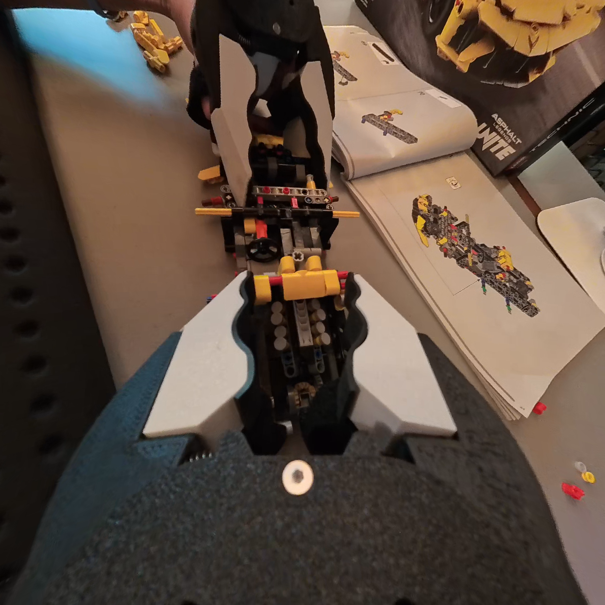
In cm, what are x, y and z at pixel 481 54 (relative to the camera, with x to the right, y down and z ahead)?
(20.9, -28.9, 29.6)

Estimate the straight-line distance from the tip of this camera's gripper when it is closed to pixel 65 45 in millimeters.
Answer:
344

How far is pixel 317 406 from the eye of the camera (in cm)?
15.5

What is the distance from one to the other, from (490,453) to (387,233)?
0.222 meters

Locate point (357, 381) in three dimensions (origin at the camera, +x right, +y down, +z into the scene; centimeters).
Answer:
(1.6, 2.3, 7.3)

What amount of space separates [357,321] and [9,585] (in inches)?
7.16

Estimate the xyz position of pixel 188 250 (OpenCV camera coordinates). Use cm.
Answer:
(-9.1, -4.1, 20.2)

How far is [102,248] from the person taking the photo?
0.188 m

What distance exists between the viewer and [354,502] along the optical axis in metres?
0.046

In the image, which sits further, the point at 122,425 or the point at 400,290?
the point at 400,290

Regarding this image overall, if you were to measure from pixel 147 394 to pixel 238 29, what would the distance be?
0.226m

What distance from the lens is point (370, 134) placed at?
28.0cm

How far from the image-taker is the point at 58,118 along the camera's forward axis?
0.218 meters

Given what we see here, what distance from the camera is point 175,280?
0.191 m

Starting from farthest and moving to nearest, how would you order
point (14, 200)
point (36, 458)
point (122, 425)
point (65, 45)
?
point (65, 45) → point (14, 200) → point (36, 458) → point (122, 425)

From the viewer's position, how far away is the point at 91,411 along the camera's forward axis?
0.140 metres

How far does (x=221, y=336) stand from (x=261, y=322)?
0.231 feet

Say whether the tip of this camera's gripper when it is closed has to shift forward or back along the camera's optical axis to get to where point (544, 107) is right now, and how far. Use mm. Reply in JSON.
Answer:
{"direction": "forward", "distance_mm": 114}

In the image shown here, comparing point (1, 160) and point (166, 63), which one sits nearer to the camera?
point (1, 160)

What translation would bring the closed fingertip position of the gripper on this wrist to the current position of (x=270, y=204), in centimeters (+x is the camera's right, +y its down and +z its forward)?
(-2.5, -6.5, 5.4)

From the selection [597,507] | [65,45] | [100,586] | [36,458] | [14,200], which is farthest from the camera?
[65,45]

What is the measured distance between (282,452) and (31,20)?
460 millimetres

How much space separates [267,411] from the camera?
152mm

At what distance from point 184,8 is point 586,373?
46.1cm

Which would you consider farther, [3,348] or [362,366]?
[3,348]

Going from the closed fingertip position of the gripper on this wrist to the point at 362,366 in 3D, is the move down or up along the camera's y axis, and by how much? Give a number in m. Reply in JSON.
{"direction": "down", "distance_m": 0.035}

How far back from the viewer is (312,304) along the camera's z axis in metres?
0.163
